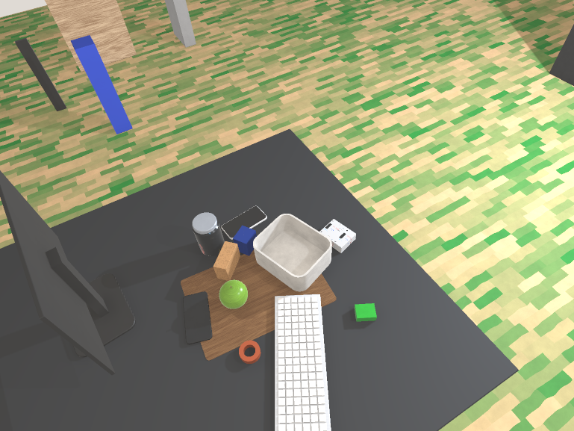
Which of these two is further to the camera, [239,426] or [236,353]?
[236,353]

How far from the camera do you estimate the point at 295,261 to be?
120.3 centimetres

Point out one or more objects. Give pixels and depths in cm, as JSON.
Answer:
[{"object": "phone", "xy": [245, 219], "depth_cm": 131.4}, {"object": "jar", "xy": [208, 234], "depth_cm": 115.0}, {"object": "box", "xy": [227, 261], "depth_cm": 114.1}]

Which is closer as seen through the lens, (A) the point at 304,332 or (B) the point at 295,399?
(B) the point at 295,399

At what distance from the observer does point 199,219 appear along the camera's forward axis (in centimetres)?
116.4

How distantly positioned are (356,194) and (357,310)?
1195 mm

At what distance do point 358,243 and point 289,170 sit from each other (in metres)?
0.405

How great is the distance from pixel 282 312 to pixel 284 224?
0.296 metres

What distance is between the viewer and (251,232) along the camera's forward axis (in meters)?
1.204

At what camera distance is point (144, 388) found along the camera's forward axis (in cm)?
99.6

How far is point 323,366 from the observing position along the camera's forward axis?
0.989m

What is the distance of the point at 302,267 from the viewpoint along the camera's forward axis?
46.77 inches

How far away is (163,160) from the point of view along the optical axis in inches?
97.04

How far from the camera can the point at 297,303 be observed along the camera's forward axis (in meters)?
1.102

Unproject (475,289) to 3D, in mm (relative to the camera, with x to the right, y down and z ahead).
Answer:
(861, 337, 1785)

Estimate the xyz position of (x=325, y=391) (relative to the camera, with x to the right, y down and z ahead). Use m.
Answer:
(0.095, 0.427, 0.952)

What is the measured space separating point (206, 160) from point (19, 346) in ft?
5.059
